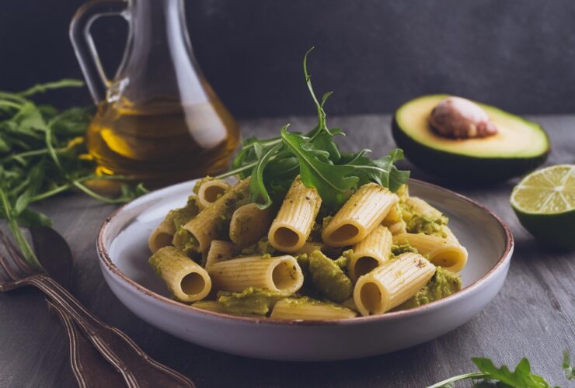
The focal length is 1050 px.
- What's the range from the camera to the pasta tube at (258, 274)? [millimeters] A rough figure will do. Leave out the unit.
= 498
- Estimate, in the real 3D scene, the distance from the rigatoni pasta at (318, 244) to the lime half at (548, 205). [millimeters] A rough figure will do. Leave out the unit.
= 170
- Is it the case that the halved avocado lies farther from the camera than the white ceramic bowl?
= yes
